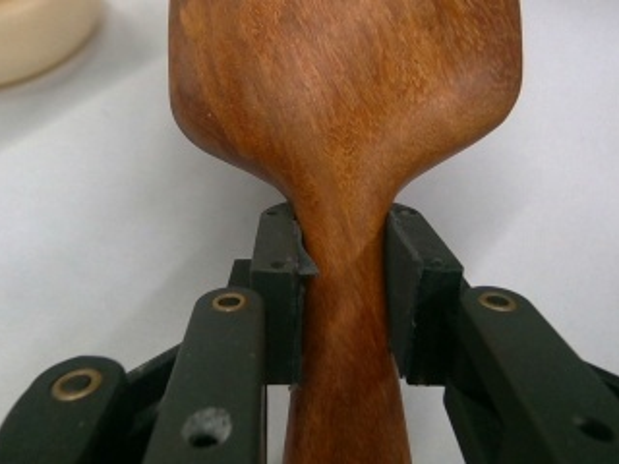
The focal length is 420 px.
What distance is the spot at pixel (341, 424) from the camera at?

Measured from the camera, the spot at pixel (341, 424) is 0.082 m away.

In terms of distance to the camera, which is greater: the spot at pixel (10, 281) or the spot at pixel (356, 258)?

For the spot at pixel (10, 281) versus the spot at pixel (356, 258), the deeper object is the spot at pixel (10, 281).

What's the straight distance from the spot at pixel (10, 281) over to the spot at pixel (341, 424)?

The straight-line distance between the spot at pixel (10, 281) and the spot at pixel (341, 424) is 0.118 m.

